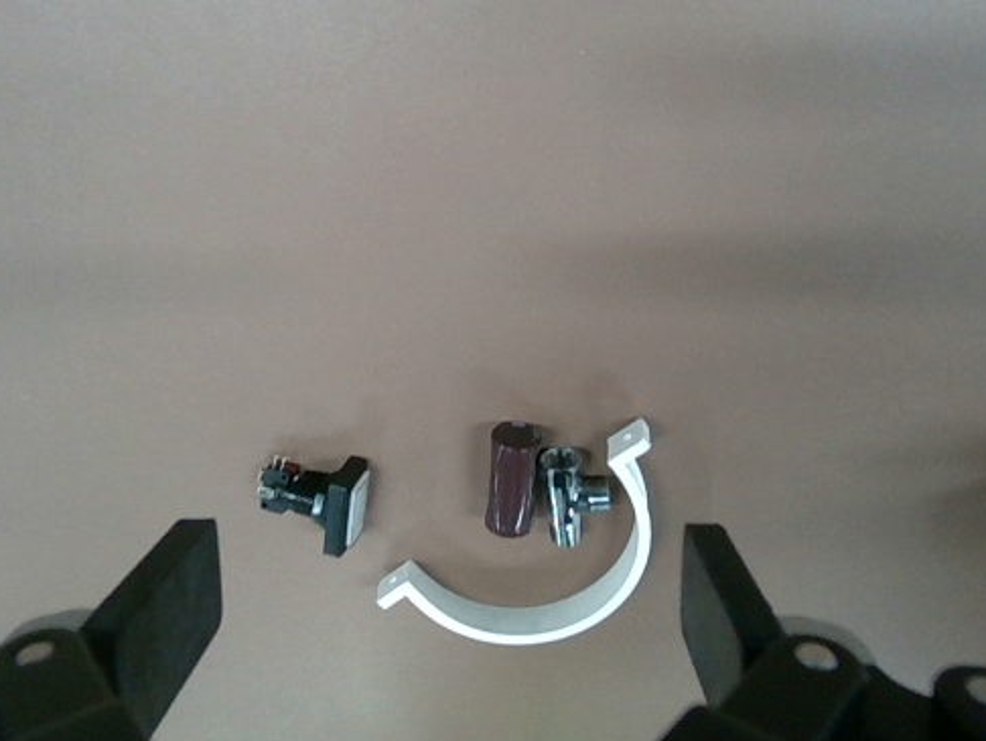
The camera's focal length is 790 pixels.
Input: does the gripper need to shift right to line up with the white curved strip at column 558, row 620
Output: Yes.
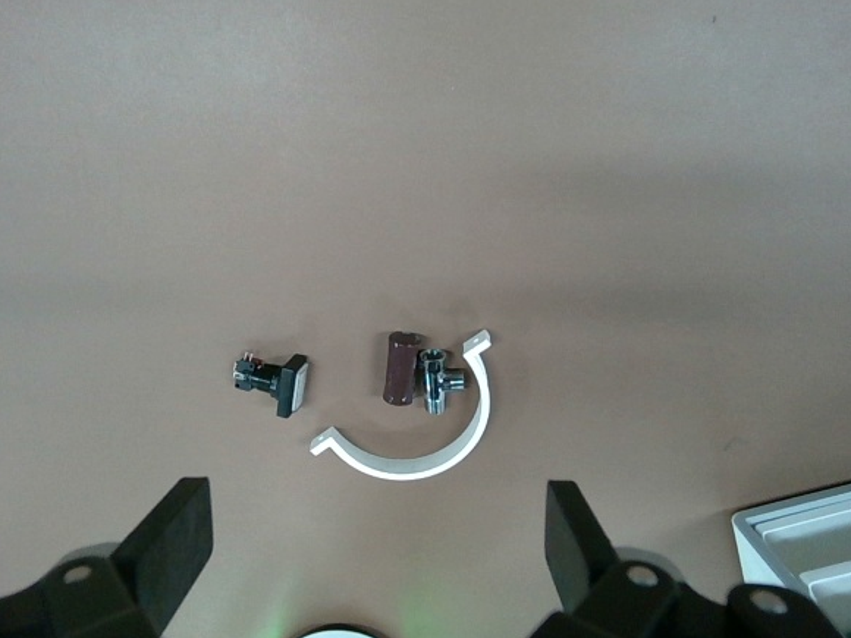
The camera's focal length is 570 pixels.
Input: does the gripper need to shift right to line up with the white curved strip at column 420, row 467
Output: Yes.
